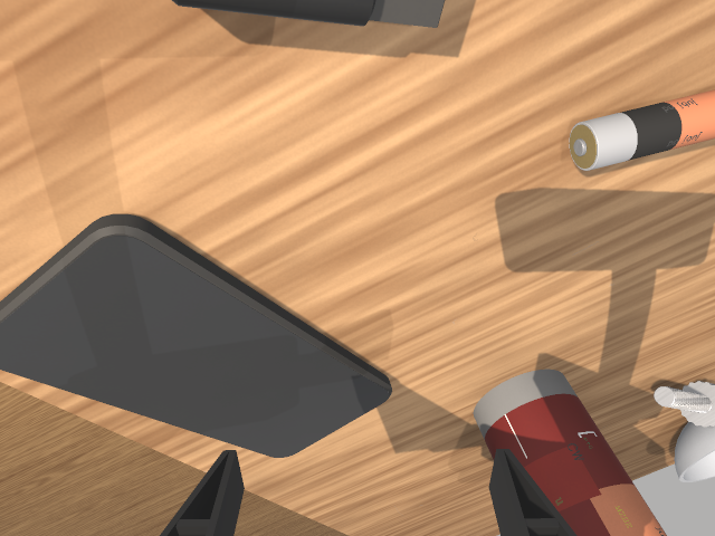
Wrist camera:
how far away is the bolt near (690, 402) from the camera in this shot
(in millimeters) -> 291
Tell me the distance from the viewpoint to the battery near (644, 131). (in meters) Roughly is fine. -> 0.14
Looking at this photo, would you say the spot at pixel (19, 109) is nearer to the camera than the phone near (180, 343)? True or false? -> True
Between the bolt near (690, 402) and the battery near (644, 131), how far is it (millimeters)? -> 229
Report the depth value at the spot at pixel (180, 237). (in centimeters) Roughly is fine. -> 14
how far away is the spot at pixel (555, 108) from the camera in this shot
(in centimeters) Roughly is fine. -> 14
